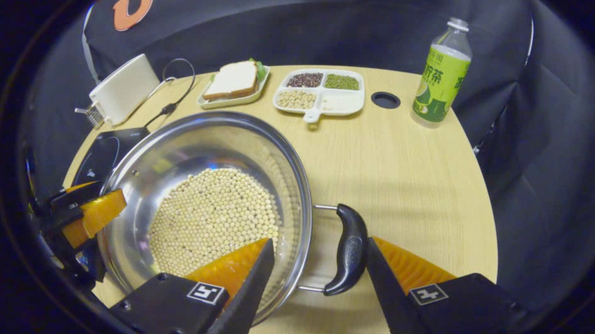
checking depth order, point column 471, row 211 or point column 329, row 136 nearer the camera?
point column 471, row 211
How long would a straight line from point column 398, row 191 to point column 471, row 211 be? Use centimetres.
11.4 centimeters
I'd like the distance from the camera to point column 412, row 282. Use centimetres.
7.3 centimeters
